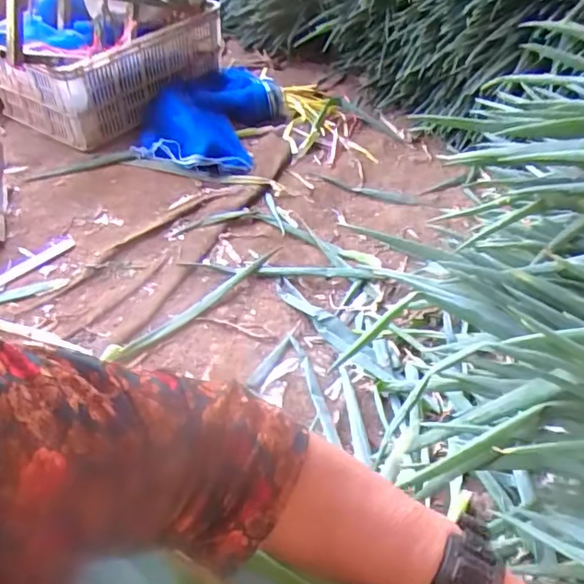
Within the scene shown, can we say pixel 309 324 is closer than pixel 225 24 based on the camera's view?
Yes

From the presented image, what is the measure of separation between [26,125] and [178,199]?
50.1 centimetres

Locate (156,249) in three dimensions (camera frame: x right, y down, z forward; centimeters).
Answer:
(-30.4, -9.6, 123.8)

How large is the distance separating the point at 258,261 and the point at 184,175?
1.073ft

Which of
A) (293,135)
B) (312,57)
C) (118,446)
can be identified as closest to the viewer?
(118,446)

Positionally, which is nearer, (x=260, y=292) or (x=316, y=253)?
(x=260, y=292)

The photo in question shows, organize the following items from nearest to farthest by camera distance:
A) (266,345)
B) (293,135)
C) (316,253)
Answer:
(266,345), (316,253), (293,135)

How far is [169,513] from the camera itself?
293mm

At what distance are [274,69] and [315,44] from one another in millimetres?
194

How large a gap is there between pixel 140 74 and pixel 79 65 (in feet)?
0.667

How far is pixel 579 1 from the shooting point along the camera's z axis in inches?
54.42

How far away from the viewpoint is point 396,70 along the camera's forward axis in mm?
1687

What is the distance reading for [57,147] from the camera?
1.436m

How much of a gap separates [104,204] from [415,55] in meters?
0.967

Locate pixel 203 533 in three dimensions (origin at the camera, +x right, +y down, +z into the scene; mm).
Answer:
(-52, 142, 324)

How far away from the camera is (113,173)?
1355mm

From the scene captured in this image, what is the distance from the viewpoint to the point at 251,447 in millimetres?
321

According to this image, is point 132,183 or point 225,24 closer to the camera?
point 132,183

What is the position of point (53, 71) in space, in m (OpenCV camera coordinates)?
(-0.546, -0.505, 1.267)

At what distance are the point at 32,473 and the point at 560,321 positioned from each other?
529mm

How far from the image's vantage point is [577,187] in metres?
0.599

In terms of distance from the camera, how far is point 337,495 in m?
0.329

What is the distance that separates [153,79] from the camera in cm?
145.9
